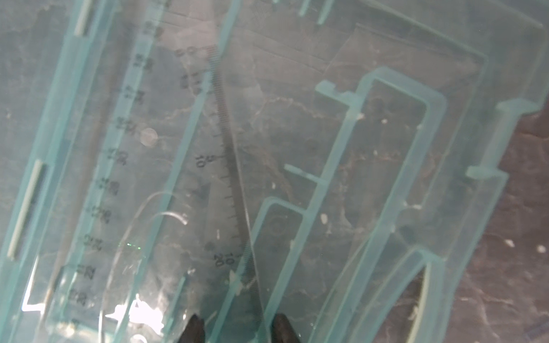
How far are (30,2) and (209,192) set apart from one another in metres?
0.09

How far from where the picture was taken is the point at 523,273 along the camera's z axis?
0.363 ft

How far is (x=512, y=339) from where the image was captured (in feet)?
0.37

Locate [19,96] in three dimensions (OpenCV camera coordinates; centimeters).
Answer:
(-9.3, -2.6, 7.7)

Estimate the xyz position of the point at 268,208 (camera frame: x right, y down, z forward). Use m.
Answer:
(-0.003, 0.013, 0.093)

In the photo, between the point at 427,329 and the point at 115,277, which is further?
the point at 427,329

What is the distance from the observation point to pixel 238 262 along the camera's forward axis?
0.303 feet

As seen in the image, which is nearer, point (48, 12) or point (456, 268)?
point (48, 12)

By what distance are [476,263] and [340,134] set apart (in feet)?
0.24

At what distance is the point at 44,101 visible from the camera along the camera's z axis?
7.9 cm

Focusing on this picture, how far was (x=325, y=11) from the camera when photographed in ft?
0.31

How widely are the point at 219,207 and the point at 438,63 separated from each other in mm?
96

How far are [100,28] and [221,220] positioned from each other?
3.07 inches

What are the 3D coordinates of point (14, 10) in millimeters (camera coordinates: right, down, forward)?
(-92, -53, 76)

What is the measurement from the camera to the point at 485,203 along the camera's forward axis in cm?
10.7

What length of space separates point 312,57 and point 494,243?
100 millimetres

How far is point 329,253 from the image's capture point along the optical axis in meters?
0.10

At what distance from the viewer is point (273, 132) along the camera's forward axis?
3.64 inches

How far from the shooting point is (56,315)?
82 millimetres
